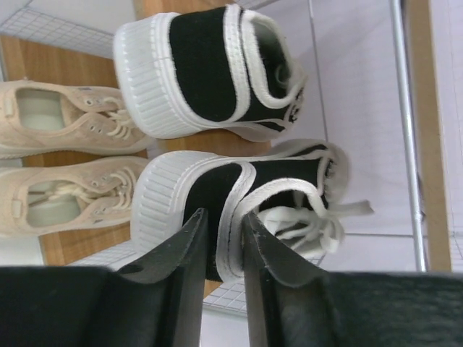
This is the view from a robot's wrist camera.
Input: If the beige shoe at pixel (87, 195) tows the black-and-white shoe at pixel (198, 71) behind it, which way is the pair heading in the image, left or right?
Output: Left.
Input: To stack the beige shoe at pixel (87, 195) on top of the black-and-white shoe at pixel (198, 71), which way across the picture must the beige shoe at pixel (87, 195) be moved, right or left?
Output: Right.
Input: Does a band rising from the image's bottom edge touch the beige shoe at pixel (87, 195) before it touches the black-and-white shoe at pixel (198, 71)?
Output: Yes.
